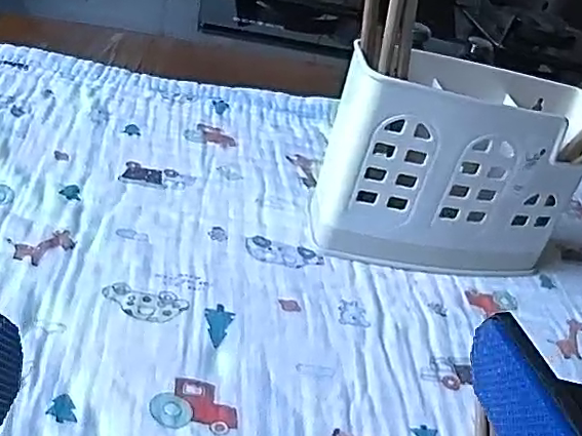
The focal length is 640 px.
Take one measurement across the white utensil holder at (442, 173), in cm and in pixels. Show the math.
Physical size ≈ 15.7 cm
Edge pixels: (428, 270), (476, 64)
Size in pixels = √((476 - 428)² + (270 - 64)²) = 212 px
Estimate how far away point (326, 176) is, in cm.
45.3
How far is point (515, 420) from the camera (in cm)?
9.4
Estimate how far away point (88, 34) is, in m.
0.700
